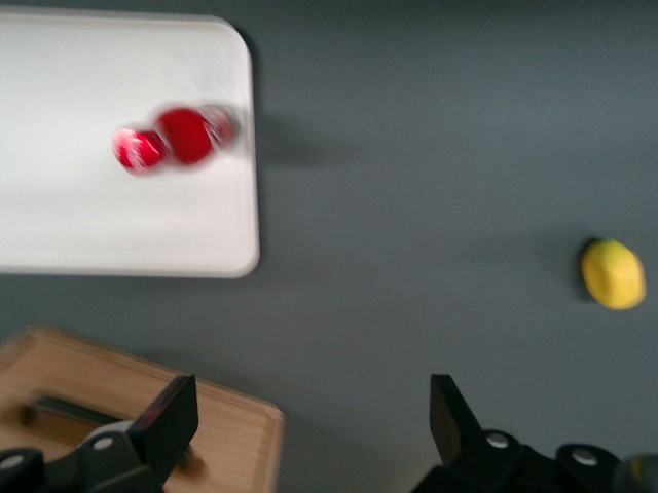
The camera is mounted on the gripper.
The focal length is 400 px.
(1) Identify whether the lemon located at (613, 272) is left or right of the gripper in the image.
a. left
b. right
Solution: b
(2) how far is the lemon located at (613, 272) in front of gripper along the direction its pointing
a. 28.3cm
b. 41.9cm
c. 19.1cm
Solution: a
